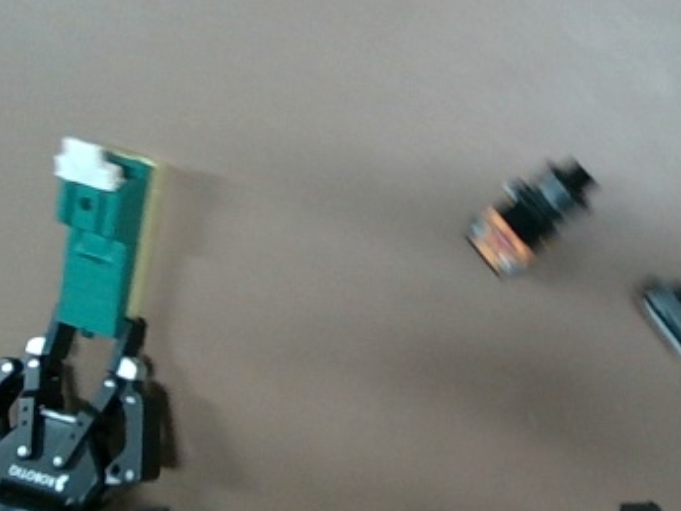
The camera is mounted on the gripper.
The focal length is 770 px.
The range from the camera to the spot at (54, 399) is 55 cm.
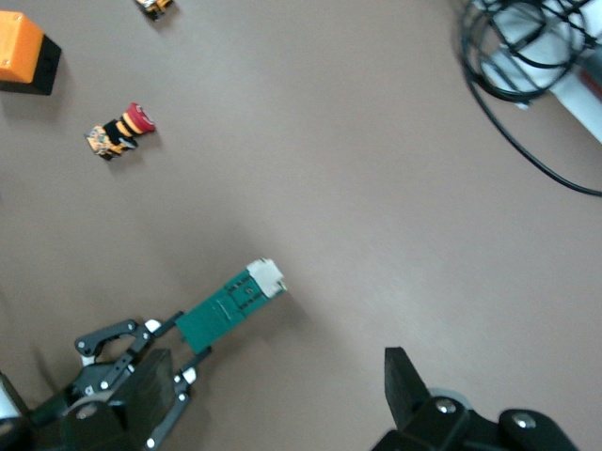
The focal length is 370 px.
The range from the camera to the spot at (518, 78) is 44 cm.
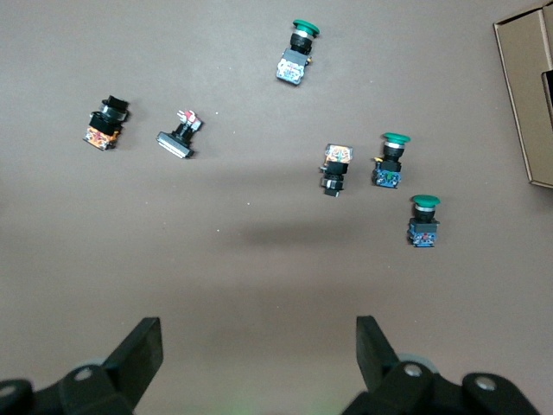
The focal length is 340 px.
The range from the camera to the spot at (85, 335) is 60 cm.
